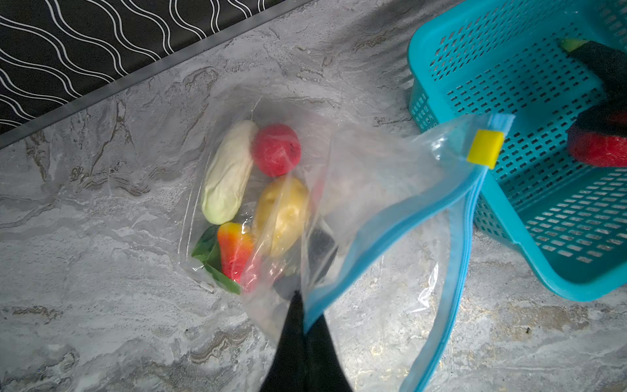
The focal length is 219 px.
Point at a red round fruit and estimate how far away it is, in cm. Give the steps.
Pixel: (276, 150)
Opposite edges: (253, 158), (299, 141)
Span in pixels = sqrt((299 - 253)**2 + (158 - 141)**2) = 49 px
Actual span ~ 6.1 cm
Distance from the camera = focal length * actual span / span in pixels = 219 * 6.1 / 49 = 27.3 cm
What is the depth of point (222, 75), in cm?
33.0
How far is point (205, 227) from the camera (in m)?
0.303
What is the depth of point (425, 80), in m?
0.205
